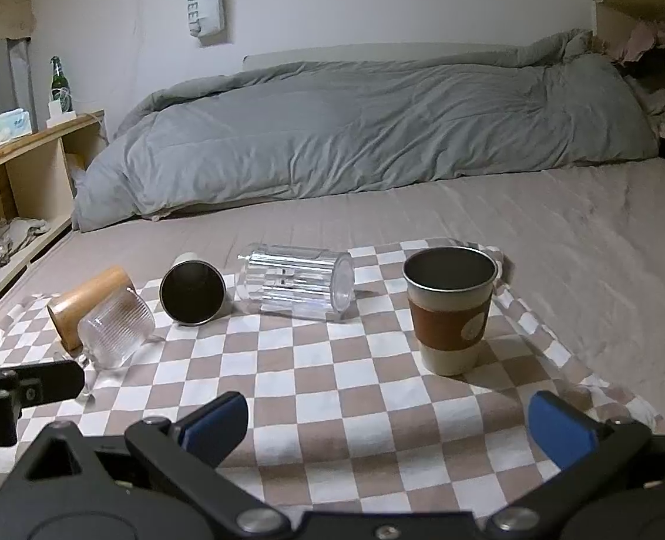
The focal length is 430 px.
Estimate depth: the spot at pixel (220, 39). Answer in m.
Approximately 1.363 meters

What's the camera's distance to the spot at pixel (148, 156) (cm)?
Approximately 115.4 centimeters

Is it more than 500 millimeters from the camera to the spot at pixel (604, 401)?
No

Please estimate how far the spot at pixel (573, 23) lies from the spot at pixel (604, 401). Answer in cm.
Approximately 166.6 centimeters

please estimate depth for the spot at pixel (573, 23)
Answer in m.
Approximately 1.372 meters

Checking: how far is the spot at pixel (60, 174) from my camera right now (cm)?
Approximately 117.6 centimeters

